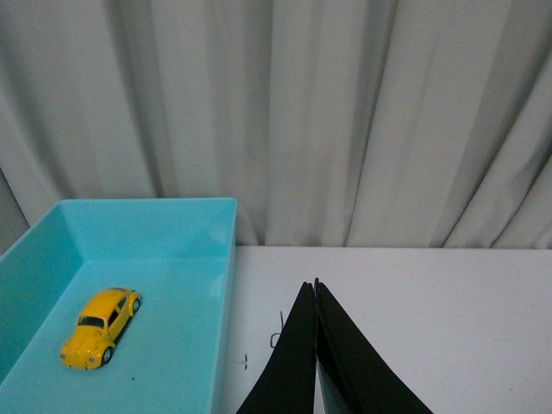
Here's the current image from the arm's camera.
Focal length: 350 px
Between the spot at 366,393 and the spot at 536,56, the lens is nearest to the spot at 366,393.
Going straight from the spot at 298,112 to the yellow beetle toy located at 99,326 covers 328 millimeters.
Measured from the camera, the closer of the spot at 151,179 and the spot at 177,72 is the spot at 177,72.
Between the spot at 128,147 and the yellow beetle toy located at 99,326, the one closer to the camera is the yellow beetle toy located at 99,326.
The camera sees the spot at 30,127 at a depth of 430 millimeters.
The camera is separated from the spot at 298,112 by 412 millimeters.
The straight-line distance between the spot at 366,393 and the spot at 30,127 is 511 millimeters.
